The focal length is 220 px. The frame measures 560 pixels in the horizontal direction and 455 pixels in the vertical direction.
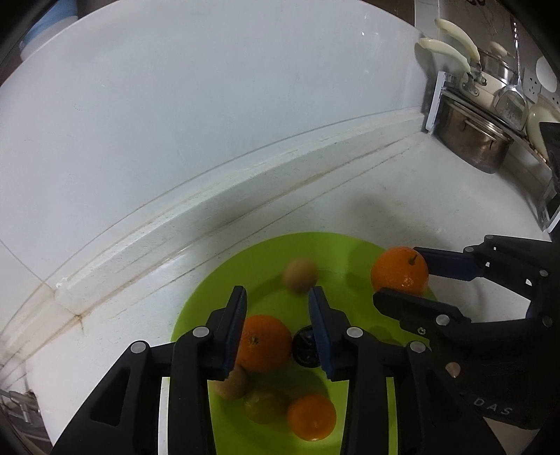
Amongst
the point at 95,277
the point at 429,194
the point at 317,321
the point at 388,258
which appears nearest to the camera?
the point at 317,321

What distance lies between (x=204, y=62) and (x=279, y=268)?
0.591 ft

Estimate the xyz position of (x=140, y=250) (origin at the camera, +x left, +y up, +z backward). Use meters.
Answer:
(0.135, -0.013, -0.179)

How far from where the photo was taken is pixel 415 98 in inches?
12.13

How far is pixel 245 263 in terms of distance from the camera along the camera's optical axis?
0.176 meters

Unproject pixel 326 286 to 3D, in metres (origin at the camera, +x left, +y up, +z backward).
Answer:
(-0.041, -0.041, -0.172)

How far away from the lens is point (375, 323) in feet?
0.486

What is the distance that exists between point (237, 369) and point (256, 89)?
22.2 cm

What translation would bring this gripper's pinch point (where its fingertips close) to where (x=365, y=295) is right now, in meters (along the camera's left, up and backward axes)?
(-0.073, -0.013, -0.031)

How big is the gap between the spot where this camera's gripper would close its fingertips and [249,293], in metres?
0.044

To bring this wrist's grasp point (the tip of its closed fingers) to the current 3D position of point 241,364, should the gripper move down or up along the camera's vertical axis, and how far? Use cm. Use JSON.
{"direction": "down", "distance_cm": 4.7}

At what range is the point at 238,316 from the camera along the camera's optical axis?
0.095 metres

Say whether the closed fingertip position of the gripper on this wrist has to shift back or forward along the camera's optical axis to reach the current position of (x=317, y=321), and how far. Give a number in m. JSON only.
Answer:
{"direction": "back", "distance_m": 0.039}

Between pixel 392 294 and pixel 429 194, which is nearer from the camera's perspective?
pixel 392 294

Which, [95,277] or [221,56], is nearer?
[221,56]

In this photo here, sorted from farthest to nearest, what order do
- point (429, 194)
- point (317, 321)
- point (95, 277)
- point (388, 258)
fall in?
point (429, 194) → point (95, 277) → point (388, 258) → point (317, 321)

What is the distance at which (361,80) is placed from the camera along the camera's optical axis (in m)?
0.213

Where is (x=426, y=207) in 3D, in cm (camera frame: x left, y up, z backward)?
(-19.3, 3.9, -22.9)

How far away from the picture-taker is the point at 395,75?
235 mm

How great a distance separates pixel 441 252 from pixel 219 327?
0.457 feet

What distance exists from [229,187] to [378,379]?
7.66 inches

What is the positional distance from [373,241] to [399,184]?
0.119 m

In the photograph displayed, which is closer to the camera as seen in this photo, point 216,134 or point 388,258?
point 388,258

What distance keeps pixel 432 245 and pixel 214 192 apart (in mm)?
239

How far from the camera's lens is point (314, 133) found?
0.235m

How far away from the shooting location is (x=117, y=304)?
0.173 metres

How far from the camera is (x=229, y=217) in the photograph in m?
0.226
